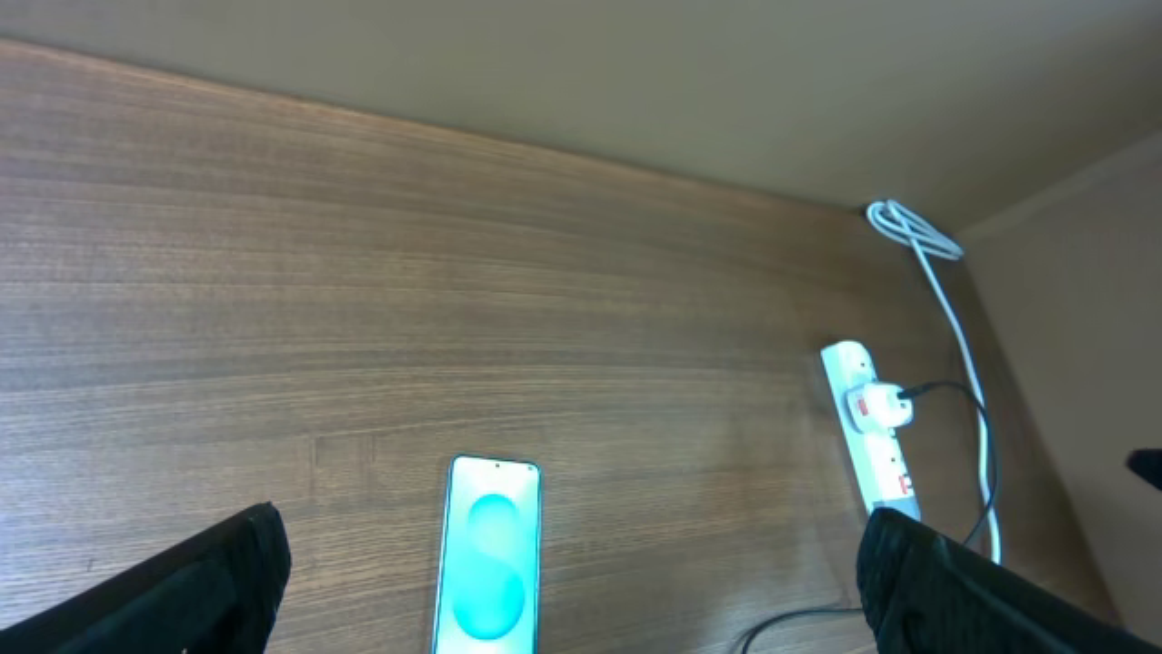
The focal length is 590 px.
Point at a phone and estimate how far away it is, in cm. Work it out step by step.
Pixel: (491, 554)
Edges: (442, 554), (538, 558)
Apparent span = √((538 - 442)² + (558 - 554)²) = 96 px
True span ≈ 6.8 cm
Depth = focal length · true span / apparent span = 590 · 6.8 / 96 = 41.8 cm
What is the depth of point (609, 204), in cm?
60.3
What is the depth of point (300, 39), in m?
0.43
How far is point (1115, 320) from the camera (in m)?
0.77
